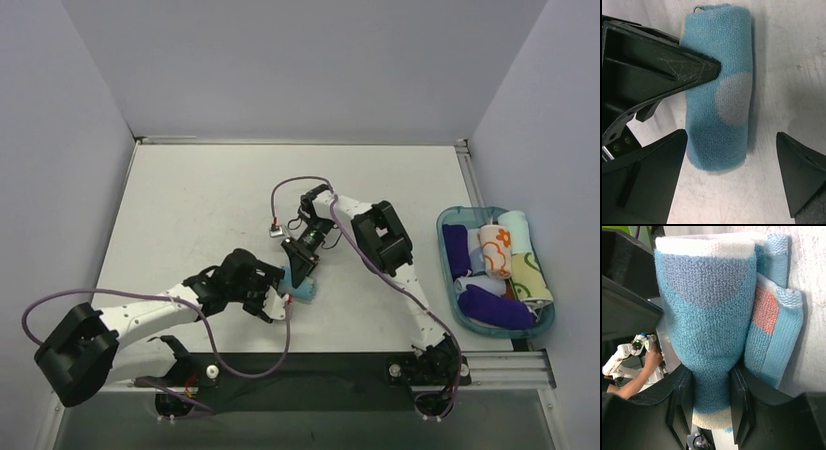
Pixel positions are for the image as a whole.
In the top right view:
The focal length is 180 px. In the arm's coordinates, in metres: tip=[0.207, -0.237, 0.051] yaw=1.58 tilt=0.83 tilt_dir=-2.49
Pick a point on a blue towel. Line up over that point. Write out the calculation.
Blue towel: at (721, 93)
Going straight down, the gripper lands at: (735, 132)
Offset right in the image ≈ -0.009 m
Offset up in the image ≈ 0.033 m
Image right, in the arm's axes = (cos(yaw), sin(yaw)) = (cos(1.58), sin(1.58)) = (-0.009, 1.000)
Image up, in the arm's axes = (-sin(yaw), cos(yaw)) = (-1.000, -0.009)
Move = offset right · image right + offset up · image up = -0.009 · (-0.009, 1.000) + 0.033 · (-1.000, -0.009) = (-0.033, -0.009) m
Target = tip + move = (0.207, -0.237) + (-0.033, -0.009) = (0.174, -0.246) m
Distance to move = √((-0.033)² + (-0.009)²) = 0.034 m
Lined up already (within 0.02 m)? 0.034 ≥ 0.02, so no
